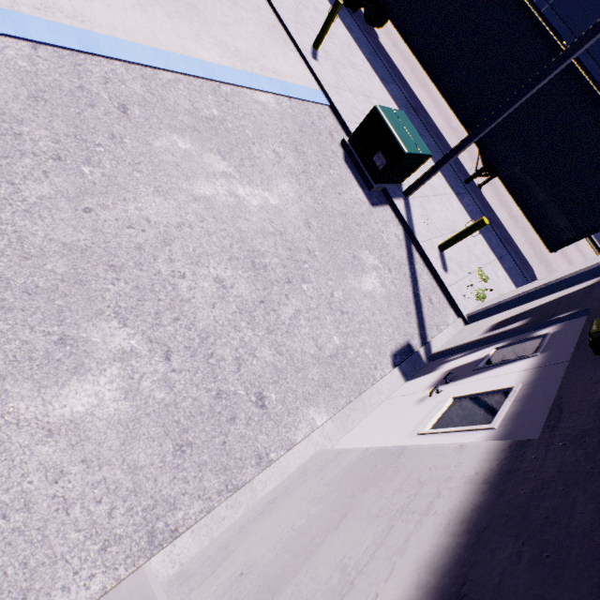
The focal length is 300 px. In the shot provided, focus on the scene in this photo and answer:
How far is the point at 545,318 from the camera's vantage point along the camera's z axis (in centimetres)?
436

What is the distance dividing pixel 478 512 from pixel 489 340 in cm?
387

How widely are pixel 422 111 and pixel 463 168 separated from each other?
299cm

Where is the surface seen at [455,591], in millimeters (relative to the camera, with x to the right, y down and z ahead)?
(657, 1233, 1271)

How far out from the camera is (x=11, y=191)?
325 centimetres

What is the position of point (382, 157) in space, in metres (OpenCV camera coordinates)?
(1.91, -3.26, 6.89)

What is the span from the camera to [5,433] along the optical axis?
2492 mm

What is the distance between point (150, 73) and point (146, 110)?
94 cm

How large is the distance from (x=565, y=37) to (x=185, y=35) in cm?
3048

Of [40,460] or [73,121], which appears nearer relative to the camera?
[40,460]

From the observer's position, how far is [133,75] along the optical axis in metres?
4.85

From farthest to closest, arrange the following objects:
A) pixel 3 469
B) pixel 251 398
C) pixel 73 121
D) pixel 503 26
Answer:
pixel 503 26, pixel 73 121, pixel 251 398, pixel 3 469

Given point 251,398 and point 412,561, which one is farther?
point 251,398

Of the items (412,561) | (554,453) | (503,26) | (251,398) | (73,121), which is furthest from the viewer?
(503,26)

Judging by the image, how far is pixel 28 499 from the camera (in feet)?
7.91

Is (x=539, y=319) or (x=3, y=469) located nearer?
(x=3, y=469)

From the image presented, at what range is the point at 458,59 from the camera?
979cm

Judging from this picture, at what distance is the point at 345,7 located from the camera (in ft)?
39.4

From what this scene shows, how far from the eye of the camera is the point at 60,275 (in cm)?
317

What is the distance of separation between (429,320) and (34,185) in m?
6.73

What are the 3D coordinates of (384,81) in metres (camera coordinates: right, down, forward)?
(3.06, -7.90, 10.83)

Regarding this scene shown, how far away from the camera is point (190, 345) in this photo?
3574 millimetres

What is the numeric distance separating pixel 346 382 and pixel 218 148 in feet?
14.6
